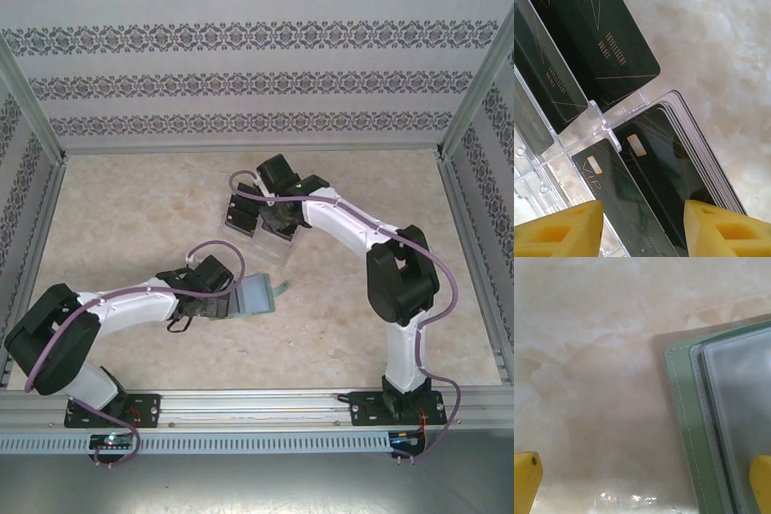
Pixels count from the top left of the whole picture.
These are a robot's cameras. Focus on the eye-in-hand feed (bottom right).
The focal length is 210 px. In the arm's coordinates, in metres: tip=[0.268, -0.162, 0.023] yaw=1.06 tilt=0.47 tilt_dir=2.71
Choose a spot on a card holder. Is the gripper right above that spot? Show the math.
Card holder: at (682, 434)
Going straight down, the gripper lands at: (646, 454)
Gap right in the picture ≈ 0.018 m
Gap up in the picture ≈ 0.011 m
Picture right, in the arm's axes = (cos(yaw), sin(yaw)) = (cos(1.06), sin(1.06)) = (0.489, 0.872)
Picture up, in the arm's axes = (-sin(yaw), cos(yaw)) = (-0.872, 0.489)
Move = gap right × picture right + gap up × picture up = 0.018 × (0.489, 0.872) + 0.011 × (-0.872, 0.489) = (-0.001, 0.021) m
Goal = tip + move = (0.268, -0.162) + (-0.001, 0.021) = (0.267, -0.141) m
Distance to move = √((-0.001)² + 0.021²) = 0.021 m
Lined up (within 0.02 m)? 0.021 ≥ 0.02, so no
